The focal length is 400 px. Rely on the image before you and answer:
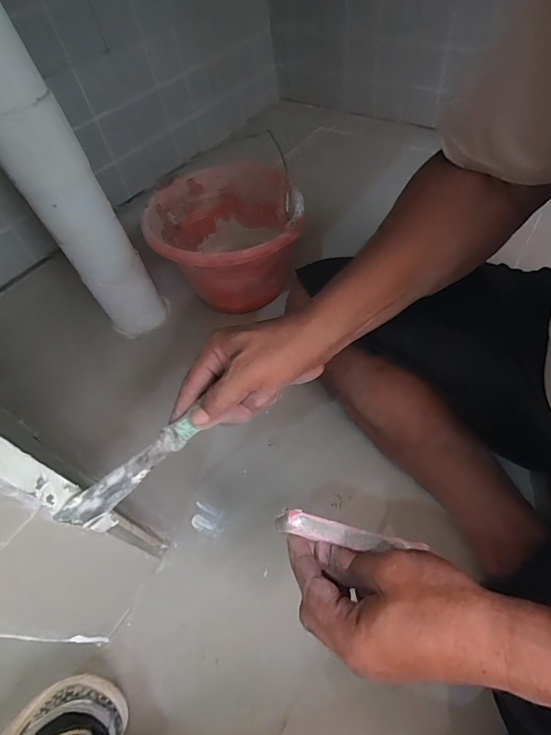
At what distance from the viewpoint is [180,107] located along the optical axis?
94.3cm

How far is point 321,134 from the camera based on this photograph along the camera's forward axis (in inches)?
40.68

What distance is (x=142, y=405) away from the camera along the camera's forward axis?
649 mm

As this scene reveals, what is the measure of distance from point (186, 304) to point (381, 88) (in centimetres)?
79.2

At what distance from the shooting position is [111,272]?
2.037 ft

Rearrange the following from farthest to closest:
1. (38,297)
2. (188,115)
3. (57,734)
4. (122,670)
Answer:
(188,115) → (38,297) → (122,670) → (57,734)

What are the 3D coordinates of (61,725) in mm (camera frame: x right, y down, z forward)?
(-174, 294, 347)

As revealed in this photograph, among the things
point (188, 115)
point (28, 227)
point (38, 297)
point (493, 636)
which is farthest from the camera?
point (188, 115)

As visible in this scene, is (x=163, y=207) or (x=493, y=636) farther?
(x=163, y=207)

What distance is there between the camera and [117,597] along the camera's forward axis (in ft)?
1.550

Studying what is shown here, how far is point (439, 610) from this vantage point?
22.8 cm

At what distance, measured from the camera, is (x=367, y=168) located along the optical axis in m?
1.002

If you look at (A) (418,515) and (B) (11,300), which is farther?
(B) (11,300)

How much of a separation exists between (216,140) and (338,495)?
966 mm

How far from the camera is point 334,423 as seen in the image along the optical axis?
570mm

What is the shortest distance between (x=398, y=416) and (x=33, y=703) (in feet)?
1.417

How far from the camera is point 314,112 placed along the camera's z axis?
1.141 metres

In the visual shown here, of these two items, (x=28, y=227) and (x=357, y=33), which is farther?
(x=357, y=33)

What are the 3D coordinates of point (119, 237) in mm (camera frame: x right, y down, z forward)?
(-219, -184, 593)

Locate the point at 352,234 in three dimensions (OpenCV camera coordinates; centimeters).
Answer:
(16.8, -28.4, 85.2)

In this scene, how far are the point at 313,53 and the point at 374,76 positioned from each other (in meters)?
0.209

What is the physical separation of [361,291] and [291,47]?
1025 mm

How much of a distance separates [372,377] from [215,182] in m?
0.462
